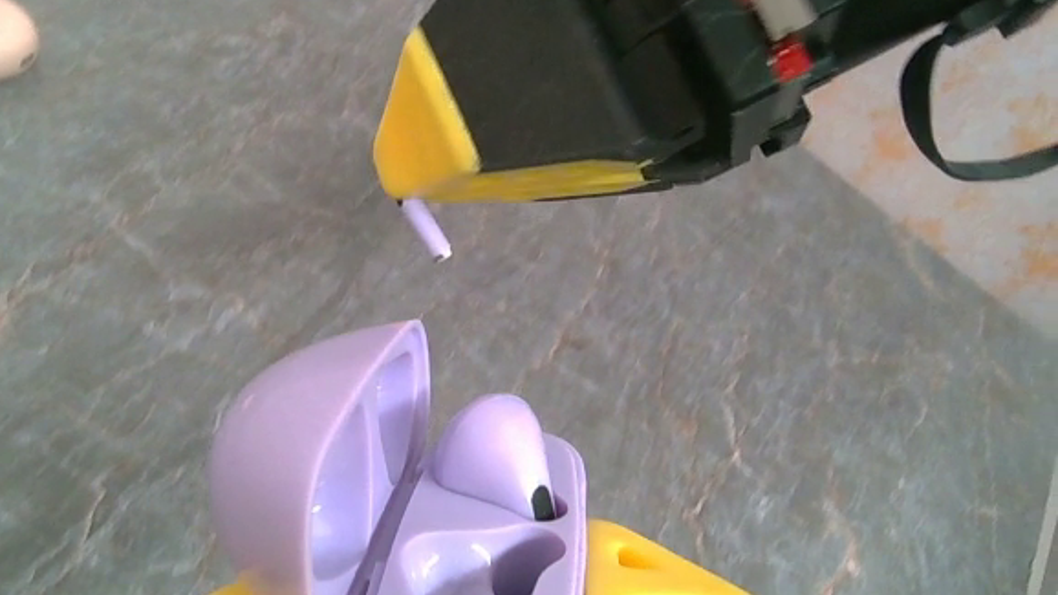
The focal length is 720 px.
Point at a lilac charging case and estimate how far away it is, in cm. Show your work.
Position in the image: (339, 530)
Edge pixels: (218, 532), (584, 532)
Span in the image = 584 - 218 = 366 px
Physical span ≈ 3.6 cm
Distance from the camera = focal length * physical span / span in the image = 720 * 3.6 / 366 = 7.1 cm
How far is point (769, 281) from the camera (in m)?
0.438
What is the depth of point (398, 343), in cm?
8.5
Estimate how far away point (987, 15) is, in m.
0.143
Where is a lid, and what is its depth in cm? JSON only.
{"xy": [319, 442], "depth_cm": 6.1}
